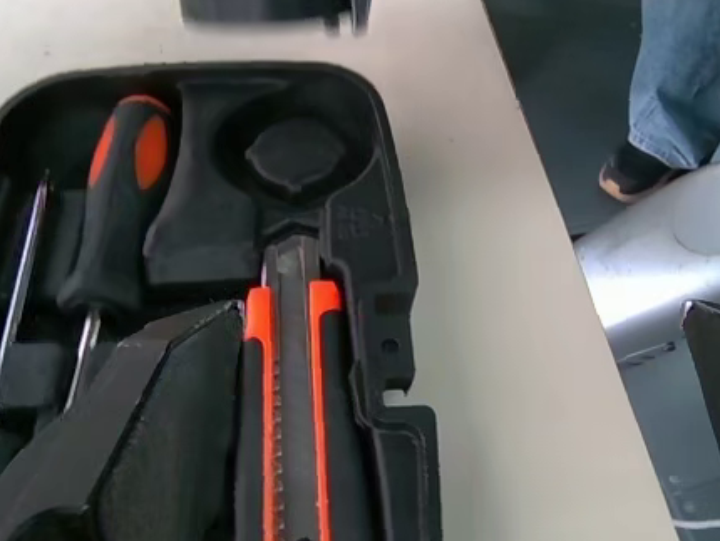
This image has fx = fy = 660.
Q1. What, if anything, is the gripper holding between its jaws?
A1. The gripper is not holding anything between its jaws.

Q2. Determine the distance from the point at [263, 314] to the orange-black utility knife @ [295, 454]. No need to be exact.
A2. Roughly 2 inches.

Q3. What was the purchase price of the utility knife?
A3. The photo cannot show the purchase price of the utility knife.

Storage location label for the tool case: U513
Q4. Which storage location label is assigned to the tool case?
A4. The tool case is assigned to storage location U513.

Q5. What's the straight distance from the point at [511, 283] over to the point at [34, 268]? No need to be exact.
A5. Roughly 6 inches.

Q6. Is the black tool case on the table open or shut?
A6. The black tool case is open.

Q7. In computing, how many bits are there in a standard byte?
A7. Eight bits

Q8. Depth to the orange-black utility knife @ [295, 454], please. No need to be exact.
A8. Roughly 7 inches.

